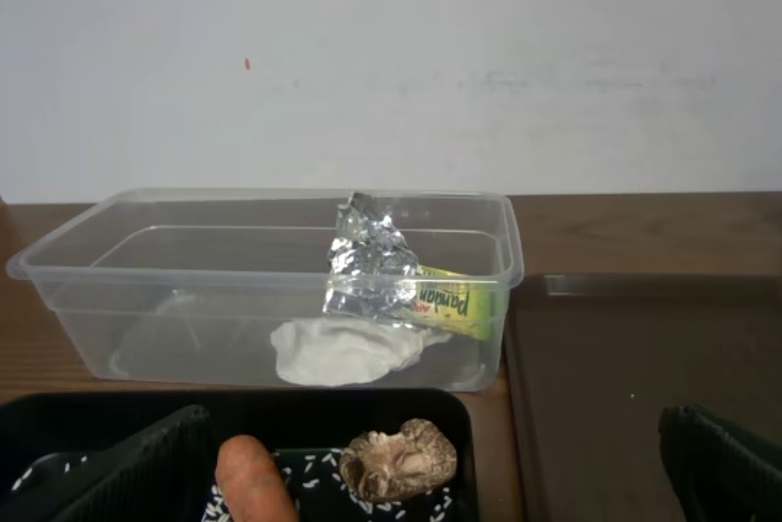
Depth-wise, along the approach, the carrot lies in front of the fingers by 9.3 centimeters.
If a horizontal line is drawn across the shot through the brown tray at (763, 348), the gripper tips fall below it.
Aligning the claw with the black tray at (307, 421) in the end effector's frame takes 7.9 centimeters to the left and 13.6 centimeters down.
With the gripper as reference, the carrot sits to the left.
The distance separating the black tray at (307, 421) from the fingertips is 20.9 centimeters.
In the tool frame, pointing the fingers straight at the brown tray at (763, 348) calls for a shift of 24.9 centimeters to the right and 14.6 centimeters down.
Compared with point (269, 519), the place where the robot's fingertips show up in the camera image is higher.
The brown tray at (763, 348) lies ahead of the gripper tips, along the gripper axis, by 22.3 centimeters.
